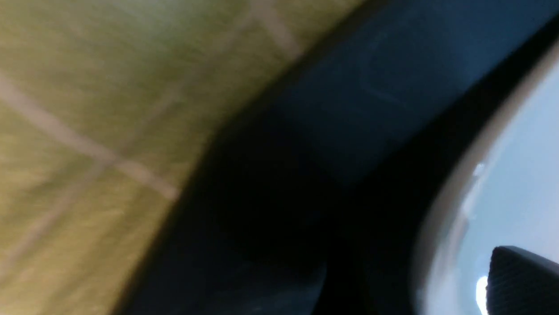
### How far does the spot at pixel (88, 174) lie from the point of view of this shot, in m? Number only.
0.075

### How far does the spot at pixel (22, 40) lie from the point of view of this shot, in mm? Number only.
61

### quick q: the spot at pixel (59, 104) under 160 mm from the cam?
yes

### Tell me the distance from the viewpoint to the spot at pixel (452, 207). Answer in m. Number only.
0.108

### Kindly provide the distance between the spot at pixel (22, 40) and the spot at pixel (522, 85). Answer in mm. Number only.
109

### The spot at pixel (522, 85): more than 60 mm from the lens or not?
yes

